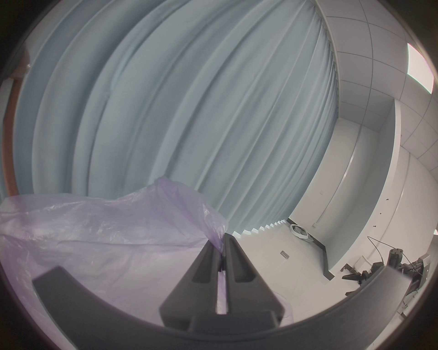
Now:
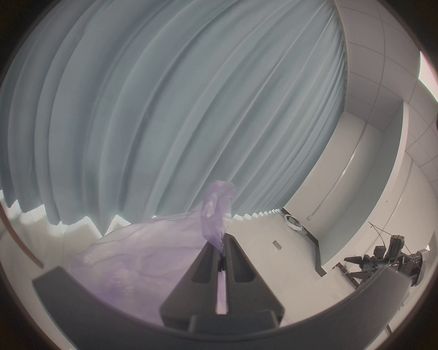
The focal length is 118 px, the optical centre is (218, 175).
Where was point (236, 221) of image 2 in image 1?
[244, 236]
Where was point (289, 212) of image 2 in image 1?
[294, 221]
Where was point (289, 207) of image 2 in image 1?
[294, 216]
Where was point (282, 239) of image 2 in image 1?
[289, 248]
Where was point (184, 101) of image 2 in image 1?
[203, 149]
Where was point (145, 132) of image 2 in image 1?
[170, 173]
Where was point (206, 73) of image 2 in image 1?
[219, 124]
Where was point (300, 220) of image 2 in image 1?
[306, 228]
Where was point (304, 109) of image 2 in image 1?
[300, 130]
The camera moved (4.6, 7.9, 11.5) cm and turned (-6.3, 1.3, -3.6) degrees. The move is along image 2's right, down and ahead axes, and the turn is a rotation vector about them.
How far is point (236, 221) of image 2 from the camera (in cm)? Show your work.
In image 1: (244, 236)
Lens distortion: too large to triangulate
Depth by eye: about 112.8 cm
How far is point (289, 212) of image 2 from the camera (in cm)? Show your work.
In image 1: (294, 221)
Lens distortion: too large to triangulate
Depth by eye: about 226.3 cm
